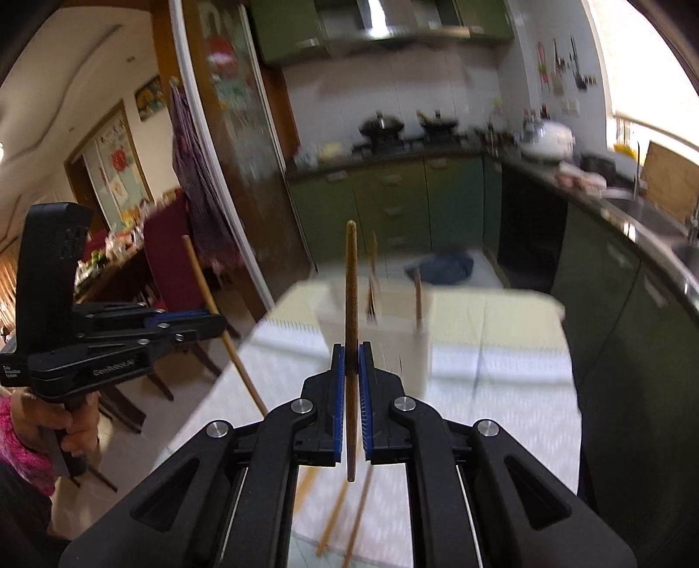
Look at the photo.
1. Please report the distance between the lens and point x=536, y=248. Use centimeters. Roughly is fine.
101 cm
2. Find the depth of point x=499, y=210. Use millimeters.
1360 mm
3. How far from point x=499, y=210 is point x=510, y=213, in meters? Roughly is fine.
0.16 m
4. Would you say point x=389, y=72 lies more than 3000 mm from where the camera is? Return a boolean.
false
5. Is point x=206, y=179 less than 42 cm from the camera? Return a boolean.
false
